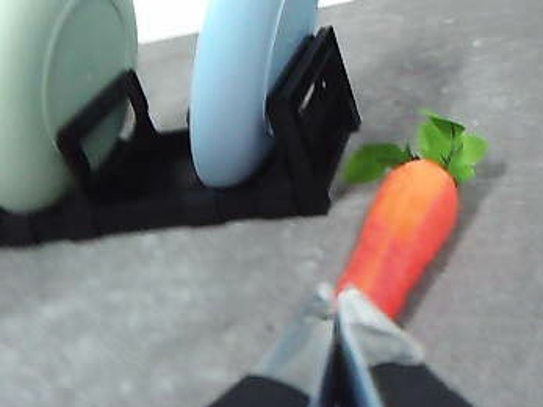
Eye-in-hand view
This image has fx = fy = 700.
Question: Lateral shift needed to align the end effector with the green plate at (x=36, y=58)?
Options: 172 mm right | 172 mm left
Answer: 172 mm left

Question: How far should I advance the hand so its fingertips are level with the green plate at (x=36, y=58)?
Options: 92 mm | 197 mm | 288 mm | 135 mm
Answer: 288 mm

